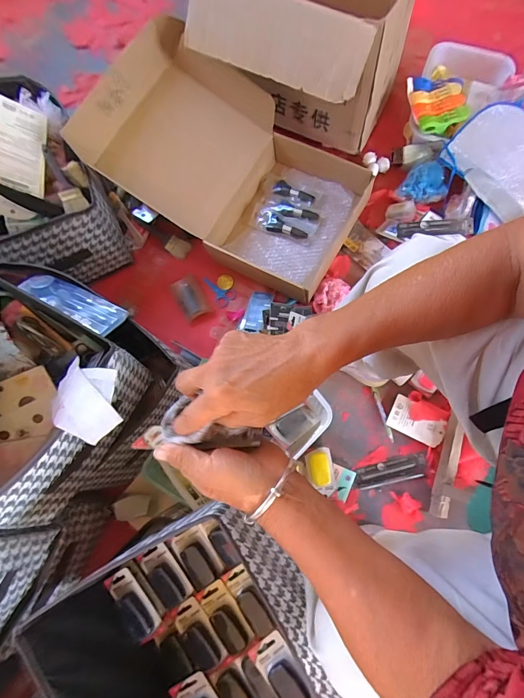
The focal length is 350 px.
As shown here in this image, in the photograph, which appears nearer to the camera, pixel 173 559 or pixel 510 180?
pixel 173 559

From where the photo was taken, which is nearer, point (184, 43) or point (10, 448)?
point (10, 448)

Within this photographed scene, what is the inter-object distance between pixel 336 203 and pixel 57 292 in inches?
24.80

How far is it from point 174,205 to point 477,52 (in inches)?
33.15

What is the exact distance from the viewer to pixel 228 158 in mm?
869

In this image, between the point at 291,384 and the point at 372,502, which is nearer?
the point at 291,384

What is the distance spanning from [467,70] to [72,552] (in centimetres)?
142.2

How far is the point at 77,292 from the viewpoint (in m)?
0.680

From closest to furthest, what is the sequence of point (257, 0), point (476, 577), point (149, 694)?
point (476, 577), point (149, 694), point (257, 0)

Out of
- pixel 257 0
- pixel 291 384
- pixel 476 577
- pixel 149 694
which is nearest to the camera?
pixel 291 384

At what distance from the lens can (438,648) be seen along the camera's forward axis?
211 millimetres

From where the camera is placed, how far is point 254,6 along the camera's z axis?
68.0 centimetres

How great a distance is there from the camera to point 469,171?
777mm

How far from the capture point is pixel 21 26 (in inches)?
43.55

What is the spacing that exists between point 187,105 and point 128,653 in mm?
1025

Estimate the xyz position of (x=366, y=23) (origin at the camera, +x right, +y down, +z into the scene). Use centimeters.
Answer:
(18.8, -56.6, 62.8)

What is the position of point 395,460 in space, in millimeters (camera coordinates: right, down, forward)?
(292, 244, 708)

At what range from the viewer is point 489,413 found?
0.351 m

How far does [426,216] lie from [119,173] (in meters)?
0.660

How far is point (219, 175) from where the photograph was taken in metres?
0.882

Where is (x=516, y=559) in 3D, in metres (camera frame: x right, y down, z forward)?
(0.172, 0.142, 0.209)

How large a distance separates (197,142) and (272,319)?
1.521 feet

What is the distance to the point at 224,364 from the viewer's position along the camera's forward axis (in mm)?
262
